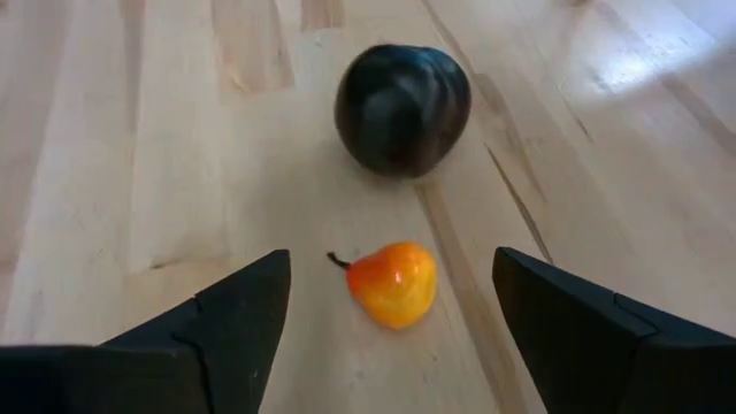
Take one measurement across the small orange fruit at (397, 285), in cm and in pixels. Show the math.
Actual span ≈ 3.2 cm
Edge pixels: (351, 293), (436, 280)
Span in the image = √((436 - 351)² + (293 - 280)²) = 86 px
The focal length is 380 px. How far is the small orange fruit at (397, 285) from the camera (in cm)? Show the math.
Distance from the camera = focal length · actual span / span in the image = 380 · 3.2 / 86 = 14.1 cm
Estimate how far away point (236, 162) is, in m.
0.189
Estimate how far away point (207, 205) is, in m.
0.176
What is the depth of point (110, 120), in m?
0.204
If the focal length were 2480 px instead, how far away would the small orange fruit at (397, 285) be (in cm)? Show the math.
Distance from the camera = focal length · actual span / span in the image = 2480 · 3.2 / 86 = 92.3 cm
